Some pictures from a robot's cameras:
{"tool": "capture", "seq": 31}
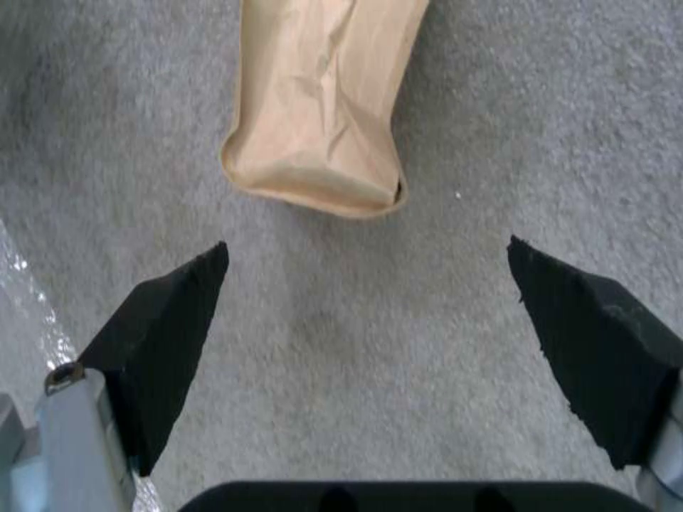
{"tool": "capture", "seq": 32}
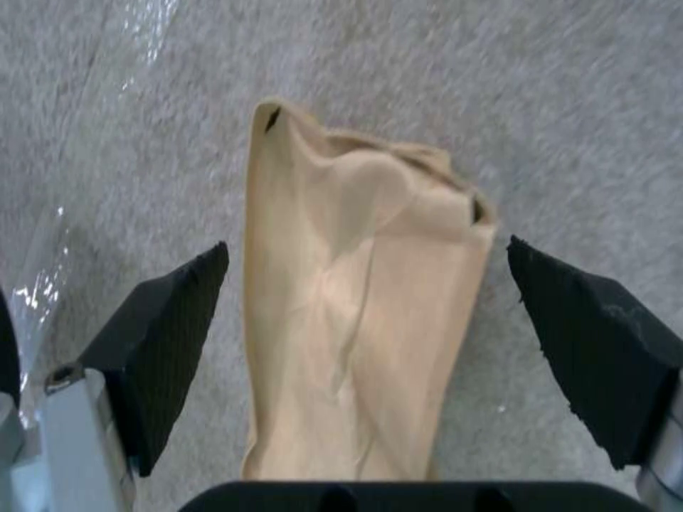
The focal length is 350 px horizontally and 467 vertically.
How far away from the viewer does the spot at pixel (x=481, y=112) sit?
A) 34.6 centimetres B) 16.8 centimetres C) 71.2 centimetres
B
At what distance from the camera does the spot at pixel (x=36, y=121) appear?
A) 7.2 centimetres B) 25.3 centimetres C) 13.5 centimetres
B
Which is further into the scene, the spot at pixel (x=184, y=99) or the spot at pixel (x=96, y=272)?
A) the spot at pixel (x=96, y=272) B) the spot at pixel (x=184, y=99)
A
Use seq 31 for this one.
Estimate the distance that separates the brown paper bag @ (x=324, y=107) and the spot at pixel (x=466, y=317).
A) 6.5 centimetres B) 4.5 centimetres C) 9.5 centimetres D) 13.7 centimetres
D
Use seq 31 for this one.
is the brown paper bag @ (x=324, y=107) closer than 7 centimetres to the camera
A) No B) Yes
A
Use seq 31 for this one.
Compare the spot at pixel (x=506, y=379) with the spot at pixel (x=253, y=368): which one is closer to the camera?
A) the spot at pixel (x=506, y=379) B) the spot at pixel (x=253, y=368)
A
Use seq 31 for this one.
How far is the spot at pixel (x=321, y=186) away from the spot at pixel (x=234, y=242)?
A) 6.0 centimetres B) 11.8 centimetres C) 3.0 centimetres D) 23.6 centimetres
B
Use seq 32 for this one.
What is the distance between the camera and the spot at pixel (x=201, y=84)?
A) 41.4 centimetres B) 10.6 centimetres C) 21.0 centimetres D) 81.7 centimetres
C
